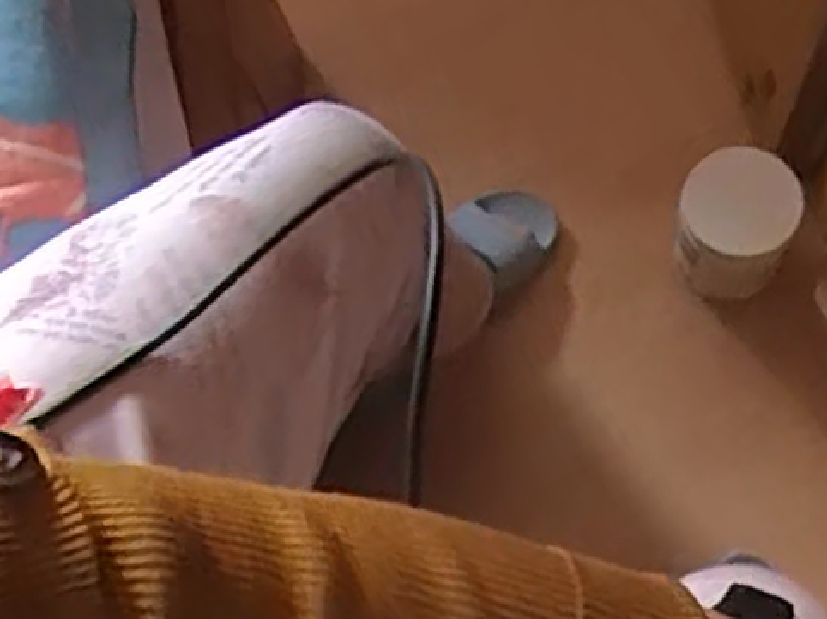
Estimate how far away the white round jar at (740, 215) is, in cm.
102.0
